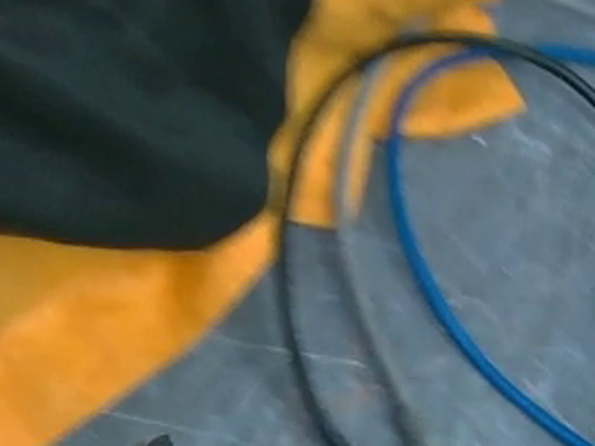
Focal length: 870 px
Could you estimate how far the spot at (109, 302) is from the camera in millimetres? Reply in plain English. The camera's distance to the spot at (109, 302) comes out to 348 mm.
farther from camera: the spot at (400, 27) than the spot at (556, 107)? Nope
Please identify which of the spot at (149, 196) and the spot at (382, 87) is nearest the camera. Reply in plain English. Measured from the camera, the closer of the spot at (149, 196) and the spot at (382, 87) is the spot at (149, 196).
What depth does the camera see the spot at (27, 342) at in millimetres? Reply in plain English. The camera sees the spot at (27, 342) at a depth of 336 mm.
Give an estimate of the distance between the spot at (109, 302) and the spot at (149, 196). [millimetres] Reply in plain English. The spot at (109, 302) and the spot at (149, 196) are 68 mm apart.
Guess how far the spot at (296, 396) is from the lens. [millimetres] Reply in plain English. The depth of the spot at (296, 396) is 350 mm.
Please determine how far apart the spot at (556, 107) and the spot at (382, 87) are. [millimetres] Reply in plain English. The direct distance between the spot at (556, 107) and the spot at (382, 87) works out to 95 mm.
